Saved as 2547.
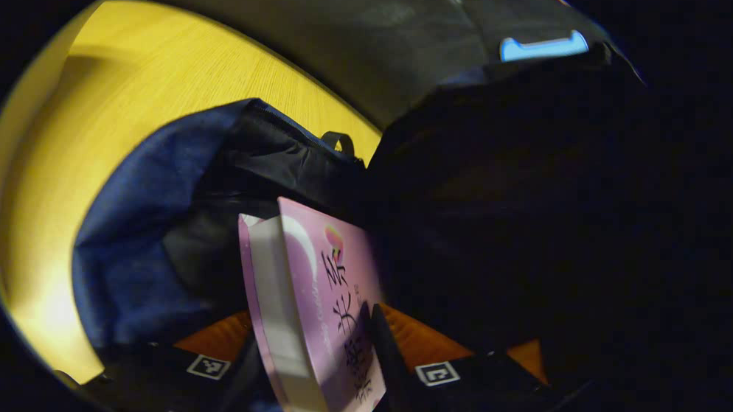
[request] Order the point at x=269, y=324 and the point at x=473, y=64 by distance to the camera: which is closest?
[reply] the point at x=269, y=324
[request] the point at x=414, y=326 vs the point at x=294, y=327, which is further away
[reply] the point at x=414, y=326
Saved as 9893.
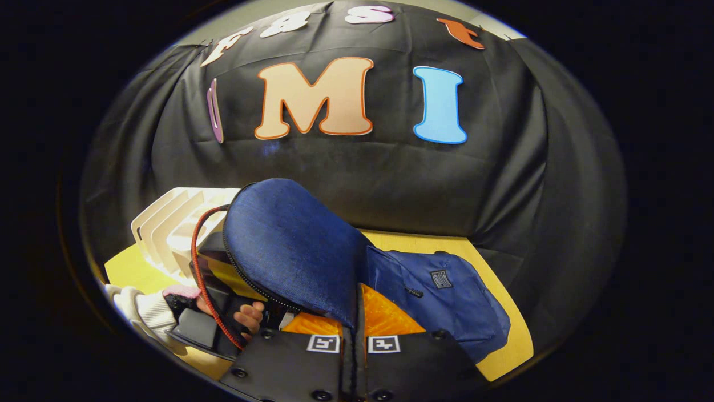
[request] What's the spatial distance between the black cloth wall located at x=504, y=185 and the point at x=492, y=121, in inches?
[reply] 10.0 in
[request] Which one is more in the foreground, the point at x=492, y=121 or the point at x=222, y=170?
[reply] the point at x=492, y=121
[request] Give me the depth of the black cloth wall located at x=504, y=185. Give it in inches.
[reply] 19.3 in
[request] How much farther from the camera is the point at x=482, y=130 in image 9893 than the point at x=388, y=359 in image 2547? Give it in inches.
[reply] 14.9 in
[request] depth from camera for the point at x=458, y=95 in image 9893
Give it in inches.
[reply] 16.8 in
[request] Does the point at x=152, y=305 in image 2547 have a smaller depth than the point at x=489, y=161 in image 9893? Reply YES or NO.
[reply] YES
